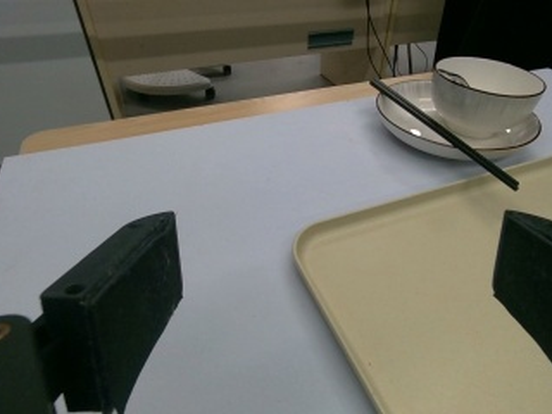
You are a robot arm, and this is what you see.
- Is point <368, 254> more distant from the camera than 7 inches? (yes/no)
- Yes
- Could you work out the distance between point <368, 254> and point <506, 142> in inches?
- 9.4 inches or so.
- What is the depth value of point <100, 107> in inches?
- Roughly 53.7 inches from the viewpoint.
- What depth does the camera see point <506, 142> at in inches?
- The depth is 15.6 inches.
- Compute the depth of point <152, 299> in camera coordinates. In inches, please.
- The depth is 3.1 inches.
